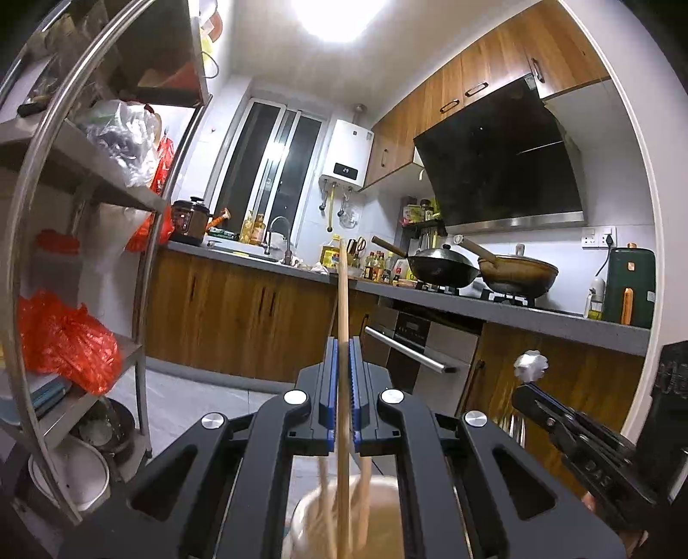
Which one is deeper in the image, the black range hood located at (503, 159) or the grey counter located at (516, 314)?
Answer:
black range hood
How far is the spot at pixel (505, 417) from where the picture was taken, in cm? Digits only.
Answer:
43.2
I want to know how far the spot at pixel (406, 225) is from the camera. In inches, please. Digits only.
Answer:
70.6
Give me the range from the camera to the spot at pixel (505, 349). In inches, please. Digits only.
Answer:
19.6
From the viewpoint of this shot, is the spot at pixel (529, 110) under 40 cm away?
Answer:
nope
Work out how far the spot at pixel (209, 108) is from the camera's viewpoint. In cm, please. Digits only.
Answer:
151.1
